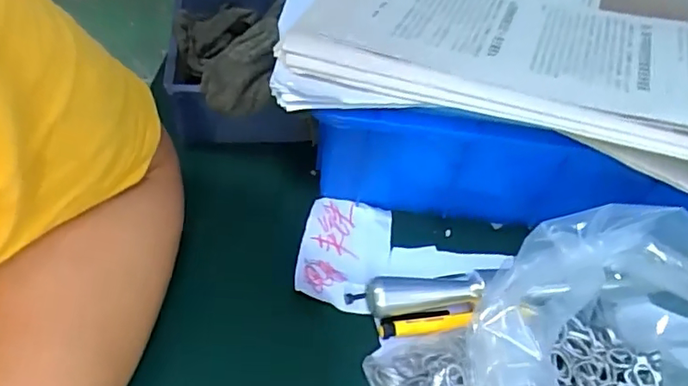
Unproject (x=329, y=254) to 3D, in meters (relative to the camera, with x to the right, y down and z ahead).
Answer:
(-0.008, 0.037, 0.334)

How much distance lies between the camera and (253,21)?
0.364 meters

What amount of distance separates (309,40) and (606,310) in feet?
0.745

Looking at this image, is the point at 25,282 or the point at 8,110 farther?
the point at 25,282

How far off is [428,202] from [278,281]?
11.2 centimetres

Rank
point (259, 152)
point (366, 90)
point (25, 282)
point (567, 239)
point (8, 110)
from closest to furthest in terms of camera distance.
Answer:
1. point (8, 110)
2. point (25, 282)
3. point (567, 239)
4. point (366, 90)
5. point (259, 152)

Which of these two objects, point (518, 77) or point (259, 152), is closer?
point (518, 77)

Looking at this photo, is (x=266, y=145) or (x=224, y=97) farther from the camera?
(x=266, y=145)

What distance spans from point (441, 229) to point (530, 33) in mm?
126

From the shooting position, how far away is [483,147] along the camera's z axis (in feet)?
1.003

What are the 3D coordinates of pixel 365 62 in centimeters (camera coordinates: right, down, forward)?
(1.1, -6.8, 29.1)

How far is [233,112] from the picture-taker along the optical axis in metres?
0.324

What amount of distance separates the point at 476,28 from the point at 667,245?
0.483 feet

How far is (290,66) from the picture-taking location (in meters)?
0.298

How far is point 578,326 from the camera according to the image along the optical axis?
0.286 metres

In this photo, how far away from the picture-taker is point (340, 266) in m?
0.330

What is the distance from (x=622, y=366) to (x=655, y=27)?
186 millimetres

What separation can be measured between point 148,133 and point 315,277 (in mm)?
122

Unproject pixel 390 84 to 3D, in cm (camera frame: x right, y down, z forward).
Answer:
(2.3, -5.5, 28.6)

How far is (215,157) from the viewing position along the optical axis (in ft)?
1.239

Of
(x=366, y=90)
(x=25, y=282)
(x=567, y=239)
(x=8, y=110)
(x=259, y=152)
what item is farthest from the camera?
(x=259, y=152)

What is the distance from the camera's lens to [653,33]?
31.1 cm

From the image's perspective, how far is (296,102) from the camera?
0.943 ft
